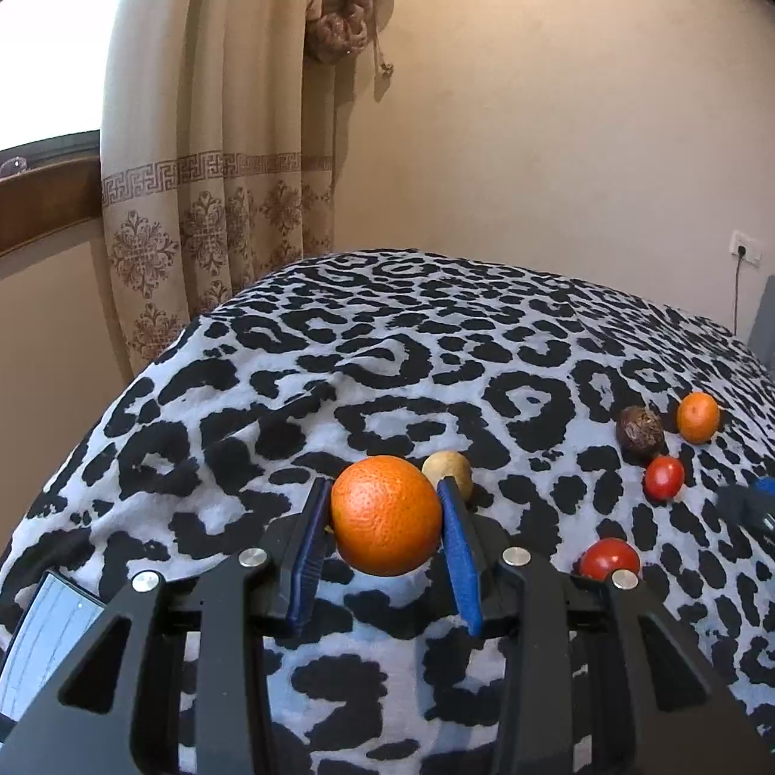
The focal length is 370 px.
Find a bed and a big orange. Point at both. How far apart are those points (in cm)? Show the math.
Bed: pixel (388, 370), depth ≈ 25.7 cm
Big orange: pixel (386, 514), depth ≈ 9.9 cm
Offset across the image ≈ 5.0 cm
Depth offset = 25.7 - 9.9 = 15.8 cm
Total distance = √(offset across the image² + depth offset²) = √(5.0² + 15.8²) = 16.6 cm
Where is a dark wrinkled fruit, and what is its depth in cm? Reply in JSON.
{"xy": [639, 430], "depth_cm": 20.1}
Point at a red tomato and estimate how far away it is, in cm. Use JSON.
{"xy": [609, 558], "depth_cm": 12.6}
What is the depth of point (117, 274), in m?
0.478
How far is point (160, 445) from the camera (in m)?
0.177
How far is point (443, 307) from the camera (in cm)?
35.7
